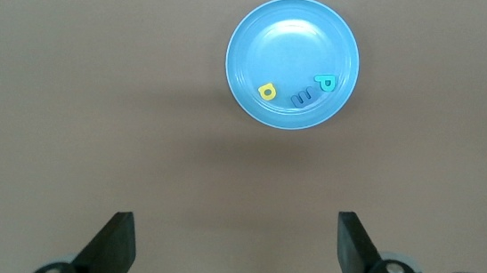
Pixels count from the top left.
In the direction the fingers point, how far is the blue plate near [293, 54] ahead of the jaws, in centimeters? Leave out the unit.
37.3
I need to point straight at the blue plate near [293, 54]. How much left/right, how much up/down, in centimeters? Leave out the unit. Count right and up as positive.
[6.2, 8.3]
